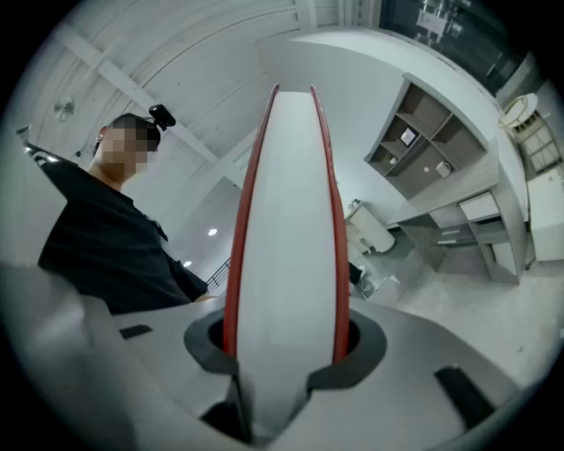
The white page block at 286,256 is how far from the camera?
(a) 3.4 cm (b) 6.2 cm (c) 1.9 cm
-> (b) 6.2 cm
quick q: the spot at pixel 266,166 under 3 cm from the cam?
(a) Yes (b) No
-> (b) No
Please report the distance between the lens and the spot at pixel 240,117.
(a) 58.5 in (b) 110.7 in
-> (a) 58.5 in
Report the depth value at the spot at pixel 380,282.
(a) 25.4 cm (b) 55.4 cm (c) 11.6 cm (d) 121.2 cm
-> (d) 121.2 cm
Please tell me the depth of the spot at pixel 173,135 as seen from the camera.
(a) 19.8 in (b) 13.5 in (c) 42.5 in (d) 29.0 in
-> (c) 42.5 in
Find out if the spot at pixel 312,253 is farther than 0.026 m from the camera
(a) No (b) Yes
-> (b) Yes
